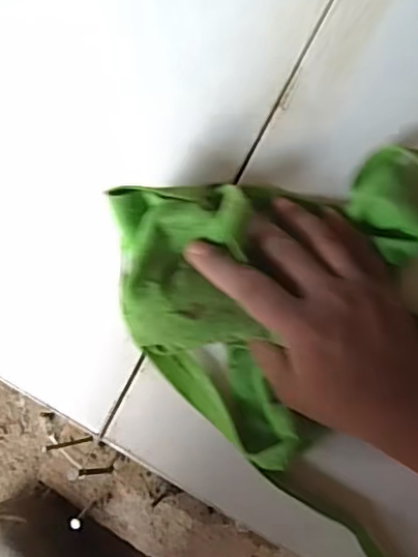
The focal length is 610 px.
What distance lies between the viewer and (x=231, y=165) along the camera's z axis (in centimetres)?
40.7

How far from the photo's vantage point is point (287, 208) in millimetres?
385

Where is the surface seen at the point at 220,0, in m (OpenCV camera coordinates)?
(0.009, -0.181, 0.418)

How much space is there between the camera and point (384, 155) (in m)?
0.373

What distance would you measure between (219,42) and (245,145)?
2.77 inches

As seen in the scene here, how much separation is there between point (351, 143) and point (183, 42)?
131 millimetres

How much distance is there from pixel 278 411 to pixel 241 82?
0.706 ft

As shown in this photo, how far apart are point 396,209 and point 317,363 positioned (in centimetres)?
10.4

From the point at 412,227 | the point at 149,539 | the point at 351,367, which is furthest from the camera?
the point at 149,539

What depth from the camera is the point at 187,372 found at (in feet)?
1.317

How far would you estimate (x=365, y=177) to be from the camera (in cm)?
36.8

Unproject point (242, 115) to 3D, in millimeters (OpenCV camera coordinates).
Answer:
(23, -106, 410)

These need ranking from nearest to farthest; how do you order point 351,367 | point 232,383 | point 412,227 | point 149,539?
point 351,367 < point 412,227 < point 232,383 < point 149,539

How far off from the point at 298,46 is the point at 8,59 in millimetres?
215

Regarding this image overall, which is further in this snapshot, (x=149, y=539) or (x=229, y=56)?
(x=149, y=539)

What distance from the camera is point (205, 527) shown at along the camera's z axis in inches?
17.72

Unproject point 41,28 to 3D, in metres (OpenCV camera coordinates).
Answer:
(-0.117, -0.175, 0.456)

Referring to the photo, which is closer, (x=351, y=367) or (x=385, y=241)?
(x=351, y=367)

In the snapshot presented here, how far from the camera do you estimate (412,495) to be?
1.444ft

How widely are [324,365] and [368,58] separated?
0.203m

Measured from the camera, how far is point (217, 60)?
1.369ft

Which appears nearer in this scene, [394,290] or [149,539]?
[394,290]

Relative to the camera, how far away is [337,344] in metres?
0.323
